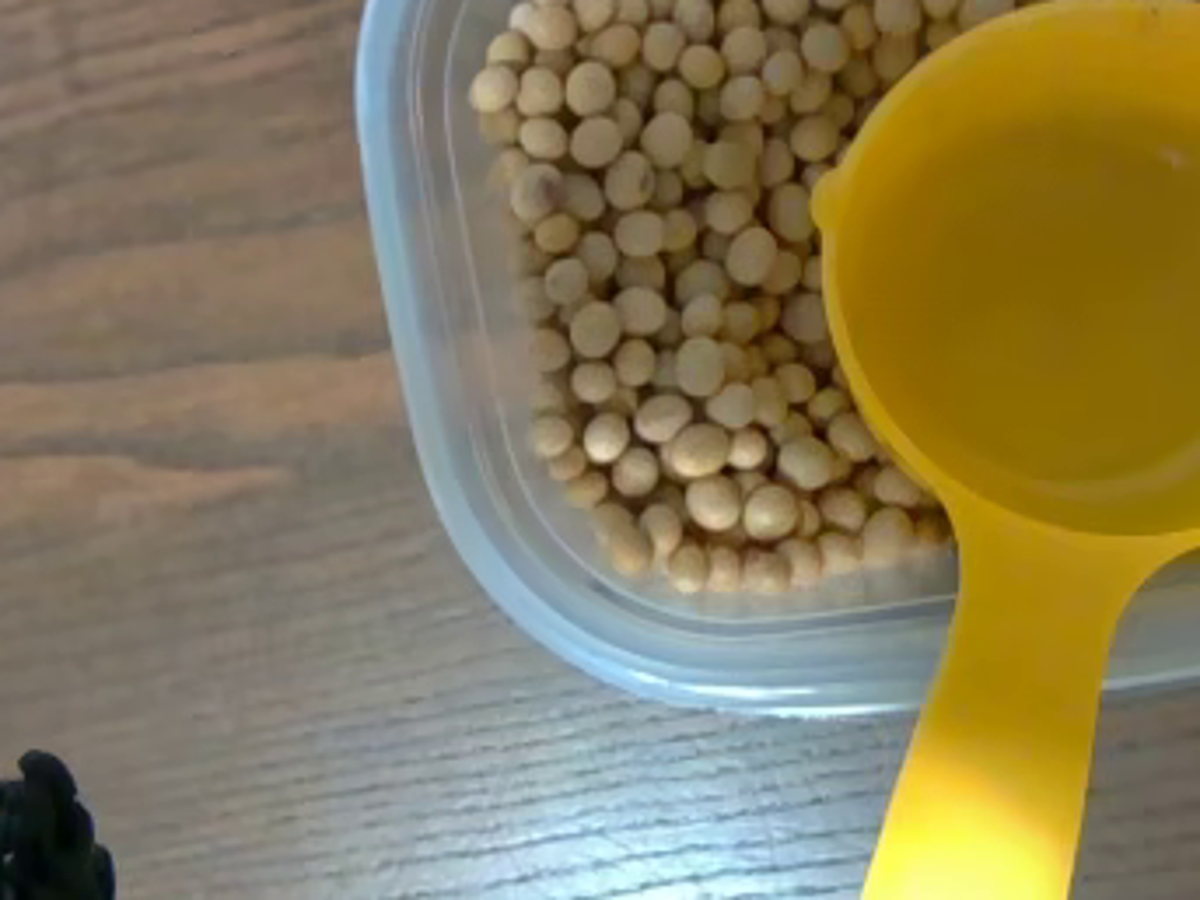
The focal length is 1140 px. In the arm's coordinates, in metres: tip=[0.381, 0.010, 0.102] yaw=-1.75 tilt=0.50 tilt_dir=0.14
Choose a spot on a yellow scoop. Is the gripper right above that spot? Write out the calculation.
Yellow scoop: at (1114, 334)
Spot straight below the gripper: (692, 727)
Gap right in the picture ~ 0.053 m
Gap up in the picture ~ 0.050 m
Picture right, in the arm's axes = (cos(yaw), sin(yaw)) = (cos(-1.75), sin(-1.75)) = (-0.178, -0.984)
Picture up, in the arm's axes = (-sin(yaw), cos(yaw)) = (0.984, -0.178)
Move = gap right * picture right + gap up * picture up = 0.053 * (-0.178, -0.984) + 0.050 * (0.984, -0.178) = (0.040, -0.061) m
Target = tip + move = (0.381, 0.010) + (0.040, -0.061) = (0.421, -0.051) m
Distance to move = sqrt(0.040**2 + (-0.061)**2) = 0.073 m
Lined up (within 0.02 m)? 0.073 >= 0.02, so no
